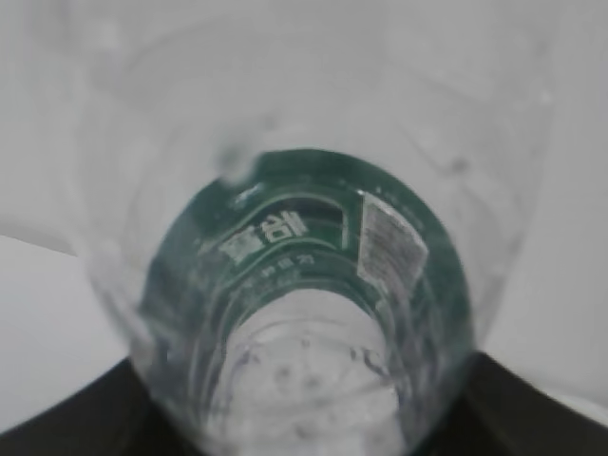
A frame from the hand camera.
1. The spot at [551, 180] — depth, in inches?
about 14.6 inches
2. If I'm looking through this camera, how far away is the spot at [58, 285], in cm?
about 35.1 centimetres
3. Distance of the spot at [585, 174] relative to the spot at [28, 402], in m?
about 0.412 metres
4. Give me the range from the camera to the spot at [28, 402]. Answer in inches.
about 10.2 inches
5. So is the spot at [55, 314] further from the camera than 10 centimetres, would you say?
yes
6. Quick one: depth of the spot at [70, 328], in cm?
about 32.0 centimetres
